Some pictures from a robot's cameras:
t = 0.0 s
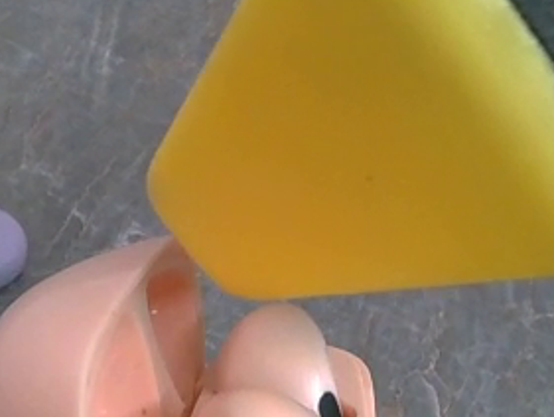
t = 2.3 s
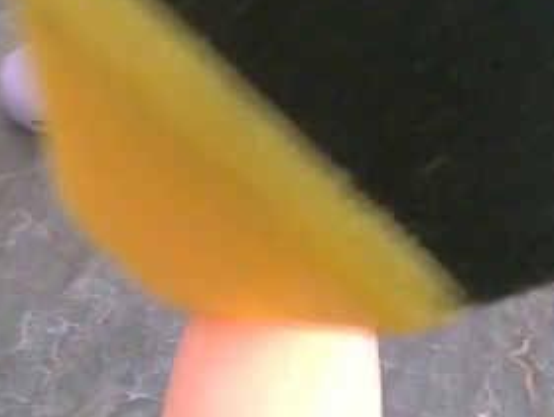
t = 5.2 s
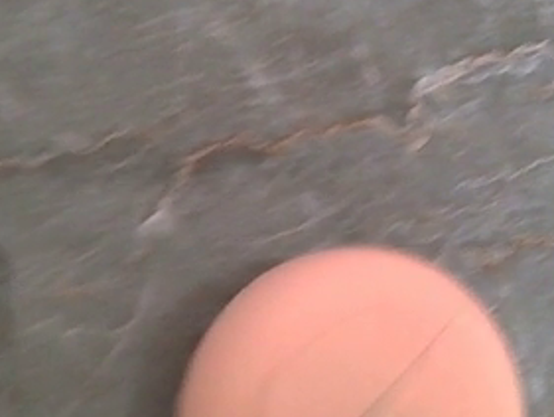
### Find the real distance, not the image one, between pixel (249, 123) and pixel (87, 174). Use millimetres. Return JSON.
{"answer_mm": 26}

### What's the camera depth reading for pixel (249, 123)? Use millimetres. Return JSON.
{"answer_mm": 115}

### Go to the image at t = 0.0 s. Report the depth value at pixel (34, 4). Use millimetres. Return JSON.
{"answer_mm": 570}

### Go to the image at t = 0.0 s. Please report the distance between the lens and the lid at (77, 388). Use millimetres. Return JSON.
{"answer_mm": 60}

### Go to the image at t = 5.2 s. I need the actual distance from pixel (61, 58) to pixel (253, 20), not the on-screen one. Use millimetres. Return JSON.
{"answer_mm": 30}

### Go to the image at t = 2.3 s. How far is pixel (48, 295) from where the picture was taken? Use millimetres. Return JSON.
{"answer_mm": 289}

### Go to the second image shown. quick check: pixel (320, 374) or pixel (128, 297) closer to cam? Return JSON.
{"answer": "pixel (320, 374)"}

